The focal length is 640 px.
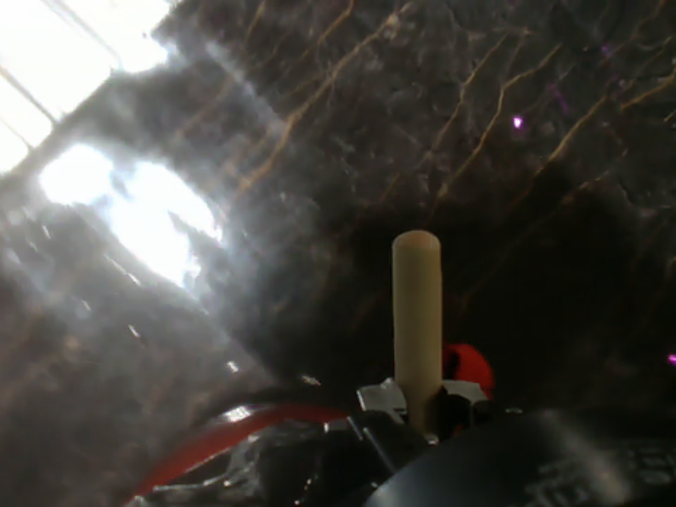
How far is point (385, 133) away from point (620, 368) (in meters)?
0.201

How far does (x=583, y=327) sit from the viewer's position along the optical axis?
0.391 metres

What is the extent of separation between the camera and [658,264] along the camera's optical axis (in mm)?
395

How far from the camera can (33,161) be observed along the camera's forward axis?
1.128 ft

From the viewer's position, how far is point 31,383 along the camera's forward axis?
346 millimetres

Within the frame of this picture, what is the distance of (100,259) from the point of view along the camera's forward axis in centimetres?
34.9

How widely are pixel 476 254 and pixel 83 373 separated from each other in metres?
0.235

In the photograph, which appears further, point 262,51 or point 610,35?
point 610,35

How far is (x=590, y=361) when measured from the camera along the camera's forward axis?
39.3cm

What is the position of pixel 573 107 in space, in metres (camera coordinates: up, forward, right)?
(0.086, 0.384, 0.138)

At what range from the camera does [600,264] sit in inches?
15.36

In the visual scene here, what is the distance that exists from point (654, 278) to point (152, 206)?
300 millimetres

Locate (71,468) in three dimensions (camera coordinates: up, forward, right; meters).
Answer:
(-0.120, 0.351, -0.149)

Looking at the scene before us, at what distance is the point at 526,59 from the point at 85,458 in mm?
340

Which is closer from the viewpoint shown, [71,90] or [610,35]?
[71,90]

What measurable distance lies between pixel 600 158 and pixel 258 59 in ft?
0.685

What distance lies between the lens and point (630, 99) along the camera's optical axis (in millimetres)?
388

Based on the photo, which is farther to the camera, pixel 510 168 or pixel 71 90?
pixel 510 168

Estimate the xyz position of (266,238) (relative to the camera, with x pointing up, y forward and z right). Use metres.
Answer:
(0.008, 0.362, -0.041)

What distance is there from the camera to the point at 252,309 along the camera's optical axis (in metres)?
0.362

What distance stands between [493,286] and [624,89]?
14.0 cm
